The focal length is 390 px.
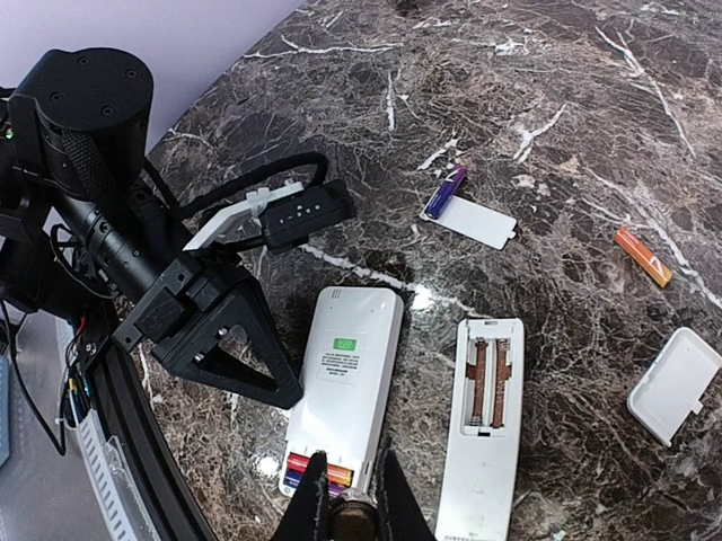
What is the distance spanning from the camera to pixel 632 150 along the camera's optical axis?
0.208 metres

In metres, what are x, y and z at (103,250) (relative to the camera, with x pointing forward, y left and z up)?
(0.189, 0.140, 0.012)

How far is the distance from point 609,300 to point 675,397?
2.64 inches

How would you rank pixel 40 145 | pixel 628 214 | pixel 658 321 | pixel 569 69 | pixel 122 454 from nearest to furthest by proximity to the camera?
1. pixel 40 145
2. pixel 658 321
3. pixel 628 214
4. pixel 569 69
5. pixel 122 454

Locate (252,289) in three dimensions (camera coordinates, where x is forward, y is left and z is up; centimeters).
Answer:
(22.0, 5.7, -1.0)

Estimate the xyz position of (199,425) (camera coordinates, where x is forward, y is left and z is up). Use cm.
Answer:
(26.8, 11.7, -11.9)

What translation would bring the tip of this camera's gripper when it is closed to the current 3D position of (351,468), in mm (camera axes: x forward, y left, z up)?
(100, 0, -56)

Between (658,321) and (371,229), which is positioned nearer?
(658,321)

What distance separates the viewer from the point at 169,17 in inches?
17.46

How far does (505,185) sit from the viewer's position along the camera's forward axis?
9.54 inches

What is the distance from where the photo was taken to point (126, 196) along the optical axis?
0.191 metres

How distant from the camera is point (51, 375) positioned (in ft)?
1.324

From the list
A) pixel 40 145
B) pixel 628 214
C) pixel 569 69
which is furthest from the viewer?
pixel 569 69

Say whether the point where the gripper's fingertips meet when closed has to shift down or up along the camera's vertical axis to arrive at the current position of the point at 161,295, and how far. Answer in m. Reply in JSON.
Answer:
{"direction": "up", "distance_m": 0.040}

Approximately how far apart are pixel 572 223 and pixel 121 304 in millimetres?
433

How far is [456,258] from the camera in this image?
0.776 feet

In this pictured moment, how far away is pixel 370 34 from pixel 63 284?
46.0 centimetres

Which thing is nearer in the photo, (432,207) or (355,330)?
(355,330)

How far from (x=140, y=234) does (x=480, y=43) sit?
33.4cm

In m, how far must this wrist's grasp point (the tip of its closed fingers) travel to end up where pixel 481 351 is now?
0.118

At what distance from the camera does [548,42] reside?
0.911ft

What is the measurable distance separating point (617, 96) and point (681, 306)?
0.557ft

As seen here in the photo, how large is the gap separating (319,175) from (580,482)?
0.728 feet

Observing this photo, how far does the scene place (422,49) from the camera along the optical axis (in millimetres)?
342

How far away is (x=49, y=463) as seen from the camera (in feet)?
1.106

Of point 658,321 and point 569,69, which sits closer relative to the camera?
point 658,321

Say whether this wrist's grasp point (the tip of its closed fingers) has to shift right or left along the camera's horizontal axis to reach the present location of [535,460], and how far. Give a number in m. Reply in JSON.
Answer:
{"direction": "right", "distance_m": 0.096}
